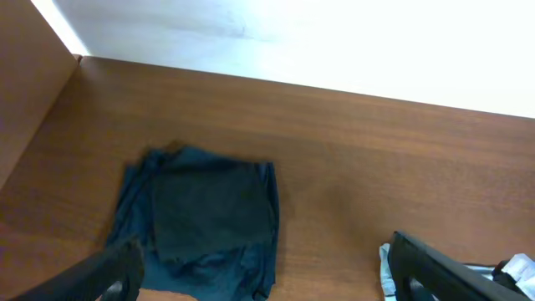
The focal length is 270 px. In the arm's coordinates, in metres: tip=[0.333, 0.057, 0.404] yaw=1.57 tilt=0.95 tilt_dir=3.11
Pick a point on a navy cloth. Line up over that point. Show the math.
Navy cloth: at (214, 267)
Spot straight below the gripper: (255, 283)
Gap right in the picture ≈ -0.066 m
Gap up in the picture ≈ 0.022 m
Picture right, in the arm's axes = (cos(yaw), sin(yaw)) = (cos(1.57), sin(1.57)) = (0.001, 1.000)
Picture up, in the arm's axes = (-sin(yaw), cos(yaw)) = (-1.000, 0.001)
Move = gap right * picture right + gap up * picture up = -0.066 * (0.001, 1.000) + 0.022 * (-1.000, 0.001) = (-0.022, -0.066) m
Goal = tip + move = (0.333, 0.057) + (-0.022, -0.066) = (0.311, -0.009) m
Distance to move = sqrt((-0.022)^2 + (-0.066)^2) = 0.070 m
Lined up already (within 0.02 m)? 0.070 >= 0.02, so no
